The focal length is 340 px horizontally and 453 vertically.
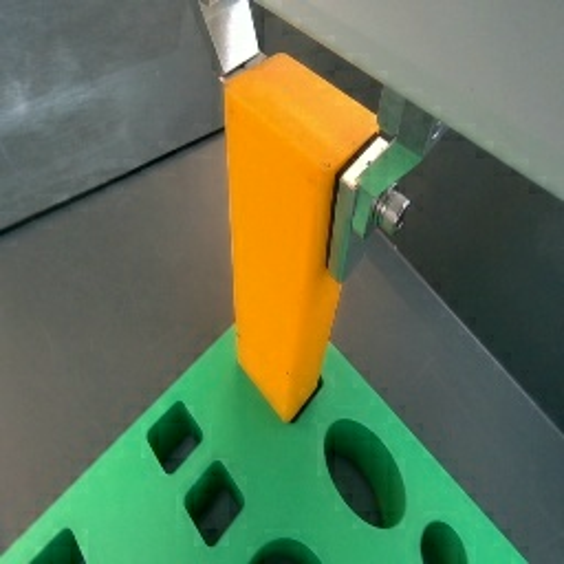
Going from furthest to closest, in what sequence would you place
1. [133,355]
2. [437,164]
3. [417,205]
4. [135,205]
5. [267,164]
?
[135,205]
[417,205]
[437,164]
[133,355]
[267,164]

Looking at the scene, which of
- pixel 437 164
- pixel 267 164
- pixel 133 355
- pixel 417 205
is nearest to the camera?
pixel 267 164

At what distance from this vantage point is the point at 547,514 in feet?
0.82

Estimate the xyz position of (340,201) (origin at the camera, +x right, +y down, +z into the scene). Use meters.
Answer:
(0.021, -0.019, 0.110)

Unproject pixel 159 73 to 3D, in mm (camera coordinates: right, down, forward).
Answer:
(-136, -184, 401)

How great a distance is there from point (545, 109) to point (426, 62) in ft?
0.07

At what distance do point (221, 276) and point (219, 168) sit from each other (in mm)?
122

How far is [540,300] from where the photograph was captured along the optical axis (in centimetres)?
27.0

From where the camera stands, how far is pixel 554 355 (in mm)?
271

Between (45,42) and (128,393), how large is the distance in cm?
29.0

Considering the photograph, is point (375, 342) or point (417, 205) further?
point (417, 205)

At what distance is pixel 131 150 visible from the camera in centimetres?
39.0

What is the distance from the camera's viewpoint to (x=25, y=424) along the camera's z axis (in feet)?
0.84

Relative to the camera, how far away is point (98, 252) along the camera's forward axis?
33.7cm

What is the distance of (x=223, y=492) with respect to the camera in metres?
0.24

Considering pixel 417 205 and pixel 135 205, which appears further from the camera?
pixel 135 205

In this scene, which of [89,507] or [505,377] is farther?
[505,377]

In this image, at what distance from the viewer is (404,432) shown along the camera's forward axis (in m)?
0.22

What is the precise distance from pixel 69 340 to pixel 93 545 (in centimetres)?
15.1

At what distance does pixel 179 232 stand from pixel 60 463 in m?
0.18

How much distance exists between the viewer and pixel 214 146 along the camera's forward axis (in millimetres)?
425

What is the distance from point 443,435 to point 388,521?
0.274ft

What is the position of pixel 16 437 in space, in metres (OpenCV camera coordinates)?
(-0.192, 0.087, 0.253)
